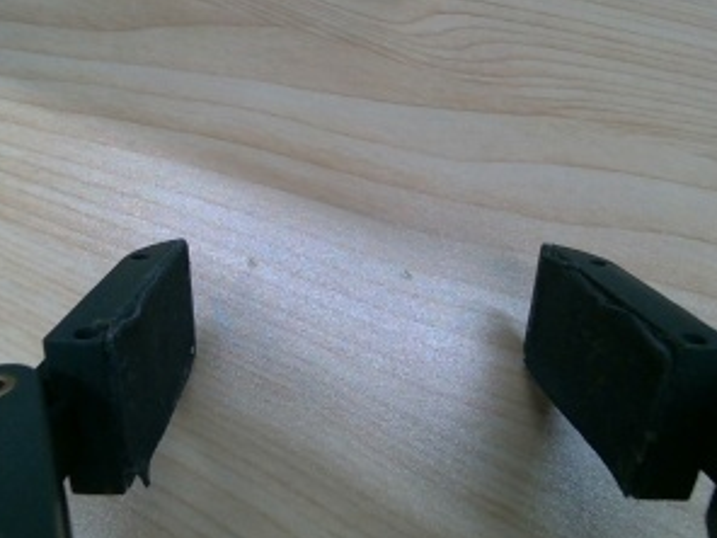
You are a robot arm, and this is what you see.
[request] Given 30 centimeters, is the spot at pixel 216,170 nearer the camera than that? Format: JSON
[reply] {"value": true}
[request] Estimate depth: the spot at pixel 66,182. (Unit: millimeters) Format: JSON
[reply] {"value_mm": 119}
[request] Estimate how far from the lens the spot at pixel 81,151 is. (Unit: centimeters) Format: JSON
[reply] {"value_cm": 12.4}
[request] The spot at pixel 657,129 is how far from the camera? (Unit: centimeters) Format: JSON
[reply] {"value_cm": 14.0}
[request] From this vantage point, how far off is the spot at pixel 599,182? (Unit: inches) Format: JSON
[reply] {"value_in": 5.1}
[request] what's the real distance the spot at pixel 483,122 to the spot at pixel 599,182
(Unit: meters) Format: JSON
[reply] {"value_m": 0.032}
